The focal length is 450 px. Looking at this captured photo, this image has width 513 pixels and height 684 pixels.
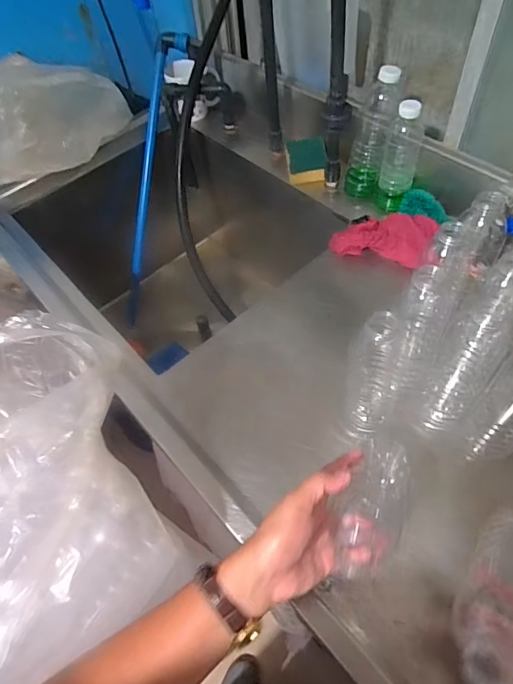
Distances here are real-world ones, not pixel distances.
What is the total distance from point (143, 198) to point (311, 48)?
18.30 inches

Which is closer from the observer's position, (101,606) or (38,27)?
(101,606)

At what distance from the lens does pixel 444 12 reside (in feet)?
2.310

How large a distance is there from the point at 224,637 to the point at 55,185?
91.8 cm

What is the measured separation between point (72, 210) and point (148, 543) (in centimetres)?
81.8

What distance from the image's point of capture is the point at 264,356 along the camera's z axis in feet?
2.144

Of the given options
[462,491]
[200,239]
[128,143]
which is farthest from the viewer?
[200,239]

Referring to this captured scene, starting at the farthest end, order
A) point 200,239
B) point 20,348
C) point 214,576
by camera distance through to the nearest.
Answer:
point 200,239 → point 20,348 → point 214,576

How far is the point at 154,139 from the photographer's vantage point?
1002 millimetres

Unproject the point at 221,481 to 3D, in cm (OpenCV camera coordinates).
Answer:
(-4.3, 17.1, 54.7)

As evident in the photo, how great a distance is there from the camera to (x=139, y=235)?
3.484ft

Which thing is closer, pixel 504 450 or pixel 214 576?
pixel 214 576

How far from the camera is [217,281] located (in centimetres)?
132.0

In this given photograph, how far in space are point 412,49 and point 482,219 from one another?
0.483 m

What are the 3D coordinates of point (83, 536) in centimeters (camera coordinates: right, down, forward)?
(-14.6, 16.4, 37.8)

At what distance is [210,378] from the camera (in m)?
0.628

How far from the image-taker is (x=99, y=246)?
1091 millimetres

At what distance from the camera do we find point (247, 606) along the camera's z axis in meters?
0.341

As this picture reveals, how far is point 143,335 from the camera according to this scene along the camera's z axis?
3.813 ft

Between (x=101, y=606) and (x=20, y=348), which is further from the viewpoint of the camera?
(x=20, y=348)

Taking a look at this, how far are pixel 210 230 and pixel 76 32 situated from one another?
560mm

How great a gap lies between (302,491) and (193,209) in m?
1.004

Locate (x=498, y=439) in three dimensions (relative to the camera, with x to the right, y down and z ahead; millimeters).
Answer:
(276, 111, 512)
